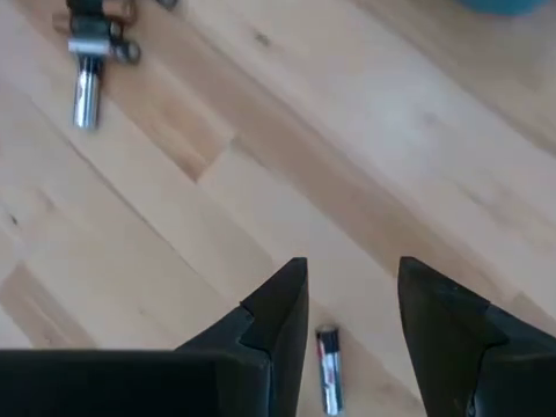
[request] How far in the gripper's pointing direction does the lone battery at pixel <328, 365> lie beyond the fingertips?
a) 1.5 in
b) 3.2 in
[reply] b
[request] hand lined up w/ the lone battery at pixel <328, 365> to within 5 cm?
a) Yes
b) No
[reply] b
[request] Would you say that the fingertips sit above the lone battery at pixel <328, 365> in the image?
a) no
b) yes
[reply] b
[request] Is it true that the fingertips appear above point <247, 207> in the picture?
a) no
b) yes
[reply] a
